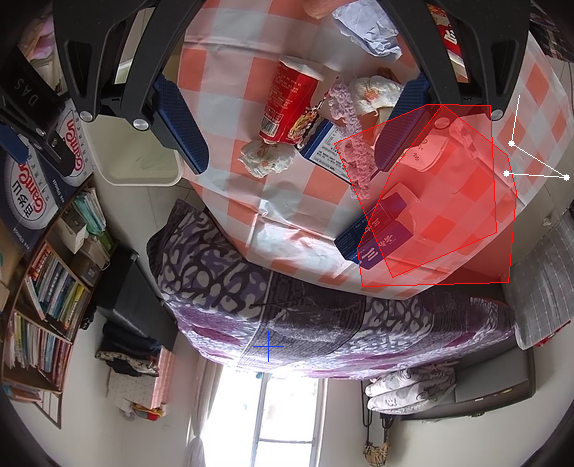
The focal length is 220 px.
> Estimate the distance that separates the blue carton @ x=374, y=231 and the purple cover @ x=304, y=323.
0.312 meters
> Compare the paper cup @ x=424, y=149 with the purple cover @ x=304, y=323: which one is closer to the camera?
the paper cup
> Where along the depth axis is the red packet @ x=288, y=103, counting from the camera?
0.187 meters
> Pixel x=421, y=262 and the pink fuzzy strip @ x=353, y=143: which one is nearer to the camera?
the pink fuzzy strip @ x=353, y=143
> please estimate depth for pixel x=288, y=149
0.251 meters
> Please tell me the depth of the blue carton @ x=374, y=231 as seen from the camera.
0.310 meters
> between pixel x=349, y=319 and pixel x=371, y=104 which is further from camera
pixel x=349, y=319
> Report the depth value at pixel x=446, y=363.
1.200 meters
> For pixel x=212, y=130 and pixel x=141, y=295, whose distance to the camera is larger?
pixel x=141, y=295
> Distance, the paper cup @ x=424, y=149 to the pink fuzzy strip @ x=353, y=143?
0.085 meters
